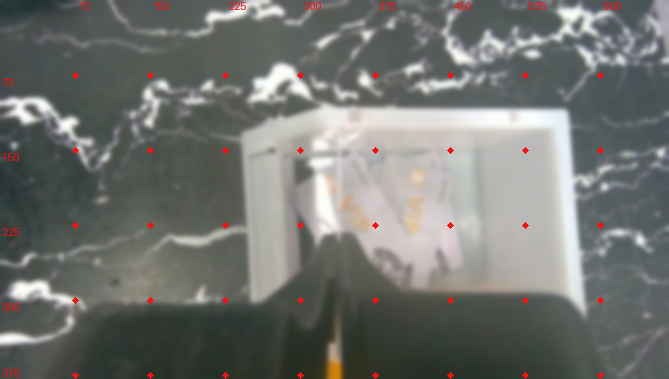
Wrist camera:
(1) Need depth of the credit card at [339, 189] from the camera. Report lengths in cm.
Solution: Around 24 cm
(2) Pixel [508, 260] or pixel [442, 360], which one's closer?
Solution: Pixel [442, 360]
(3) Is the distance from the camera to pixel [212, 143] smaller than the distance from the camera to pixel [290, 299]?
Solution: No
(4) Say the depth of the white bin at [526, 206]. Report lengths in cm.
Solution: Around 22 cm
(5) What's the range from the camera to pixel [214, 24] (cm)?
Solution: Around 25 cm
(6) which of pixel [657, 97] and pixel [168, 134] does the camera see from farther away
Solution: Pixel [657, 97]
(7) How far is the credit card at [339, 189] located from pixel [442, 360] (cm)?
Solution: Around 22 cm
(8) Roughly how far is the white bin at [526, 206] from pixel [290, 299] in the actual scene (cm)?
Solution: Around 19 cm
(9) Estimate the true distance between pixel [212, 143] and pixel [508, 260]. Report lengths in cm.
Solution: Around 21 cm
